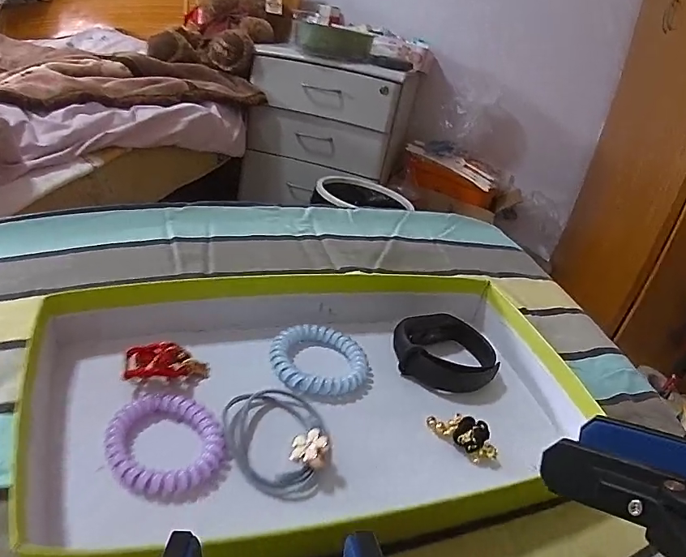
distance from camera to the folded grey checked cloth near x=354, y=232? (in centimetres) Folded grey checked cloth not found
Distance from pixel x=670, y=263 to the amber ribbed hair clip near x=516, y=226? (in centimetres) Amber ribbed hair clip not found
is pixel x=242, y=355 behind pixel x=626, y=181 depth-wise No
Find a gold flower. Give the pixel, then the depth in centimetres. x=310, y=448, 19.6 cm
